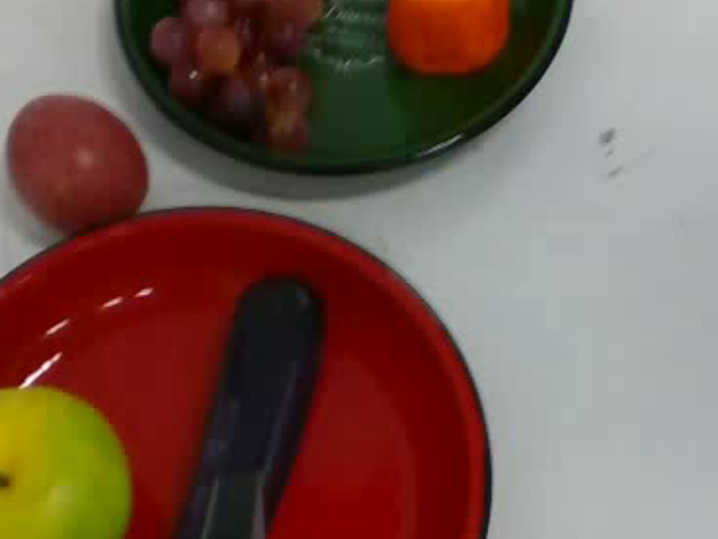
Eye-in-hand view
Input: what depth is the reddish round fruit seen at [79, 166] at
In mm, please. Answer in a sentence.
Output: Along the camera's viewing axis, the reddish round fruit seen at [79, 166] is 513 mm out.
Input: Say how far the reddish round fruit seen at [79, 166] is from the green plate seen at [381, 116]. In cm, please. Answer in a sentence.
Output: The real-world distance between the reddish round fruit seen at [79, 166] and the green plate seen at [381, 116] is approximately 14.9 cm.
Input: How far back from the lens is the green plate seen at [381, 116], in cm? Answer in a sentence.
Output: Measured from the camera, the green plate seen at [381, 116] is 57.0 cm away.
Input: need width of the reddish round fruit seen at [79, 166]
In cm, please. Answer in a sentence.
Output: For the reddish round fruit seen at [79, 166], the width is 5.8 cm.
